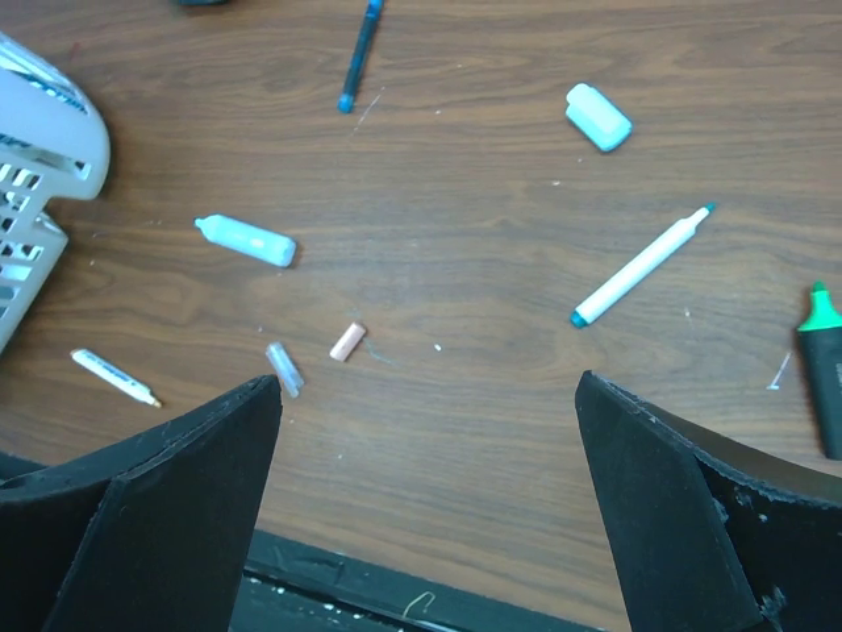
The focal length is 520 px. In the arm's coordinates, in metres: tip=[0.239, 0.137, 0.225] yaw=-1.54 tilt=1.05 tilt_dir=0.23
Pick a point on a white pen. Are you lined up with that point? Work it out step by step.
White pen: at (676, 236)
Spot straight below the gripper: (534, 393)
Gap right in the image ≈ 0.093 m
Gap up in the image ≈ 0.095 m
Image right, in the arm's axes = (cos(yaw), sin(yaw)) = (cos(-1.54), sin(-1.54)) = (0.031, -1.000)
Image up, in the arm's axes = (-sin(yaw), cos(yaw)) = (1.000, 0.031)
Move = gap right · image right + gap up · image up = 0.093 · (0.031, -1.000) + 0.095 · (1.000, 0.031) = (0.098, -0.090) m
New position = tip + move = (0.239, 0.137) + (0.098, -0.090) = (0.337, 0.047) m
Distance to move = √(0.098² + (-0.090)²) = 0.133 m
Lined up (within 0.02 m)? 0.133 ≥ 0.02, so no
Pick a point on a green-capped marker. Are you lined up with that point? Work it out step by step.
Green-capped marker: at (820, 335)
Spot straight below the gripper: (534, 393)
Gap right in the image ≈ 0.161 m
Gap up in the image ≈ 0.030 m
Image right, in the arm's axes = (cos(yaw), sin(yaw)) = (cos(-1.54), sin(-1.54)) = (0.031, -1.000)
Image up, in the arm's axes = (-sin(yaw), cos(yaw)) = (1.000, 0.031)
Move = gap right · image right + gap up · image up = 0.161 · (0.031, -1.000) + 0.030 · (1.000, 0.031) = (0.035, -0.160) m
New position = tip + move = (0.239, 0.137) + (0.035, -0.160) = (0.274, -0.023) m
Distance to move = √(0.035² + (-0.160)²) = 0.164 m
Lined up (within 0.02 m)? 0.164 ≥ 0.02, so no
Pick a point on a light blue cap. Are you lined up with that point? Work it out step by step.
Light blue cap: at (592, 112)
Spot straight below the gripper: (534, 393)
Gap right in the image ≈ 0.048 m
Gap up in the image ≈ 0.179 m
Image right, in the arm's axes = (cos(yaw), sin(yaw)) = (cos(-1.54), sin(-1.54)) = (0.031, -1.000)
Image up, in the arm's axes = (-sin(yaw), cos(yaw)) = (1.000, 0.031)
Move = gap right · image right + gap up · image up = 0.048 · (0.031, -1.000) + 0.179 · (1.000, 0.031) = (0.180, -0.042) m
New position = tip + move = (0.239, 0.137) + (0.180, -0.042) = (0.419, 0.095) m
Distance to move = √(0.180² + (-0.042)²) = 0.185 m
Lined up (within 0.02 m)? 0.185 ≥ 0.02, so no
